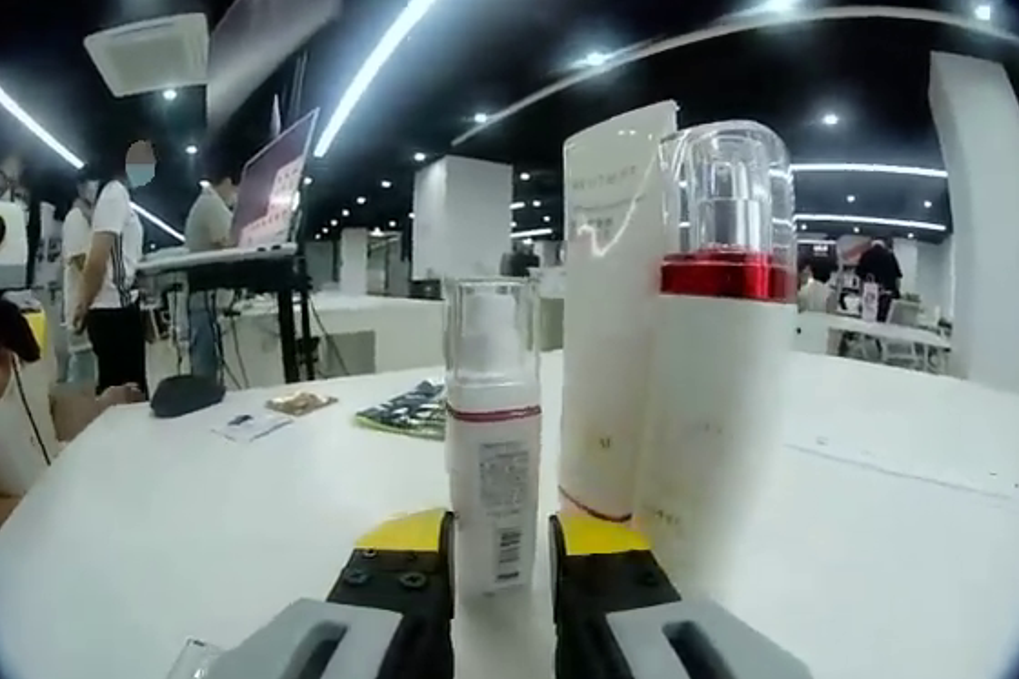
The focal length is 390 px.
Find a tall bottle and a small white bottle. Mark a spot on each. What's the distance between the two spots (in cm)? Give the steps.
Tall bottle: at (710, 437), depth ≈ 8.9 cm
Small white bottle: at (492, 312), depth ≈ 10.8 cm
Gap in the image plane ≈ 6.7 cm
Depth gap = 10.8 − 8.9 = 1.9 cm
Distance = √(gap in the image plane² + depth gap²) = √(6.7² + 1.9²) = 7.0 cm
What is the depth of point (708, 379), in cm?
8.9
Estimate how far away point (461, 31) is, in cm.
218.4
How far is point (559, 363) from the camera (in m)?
0.58
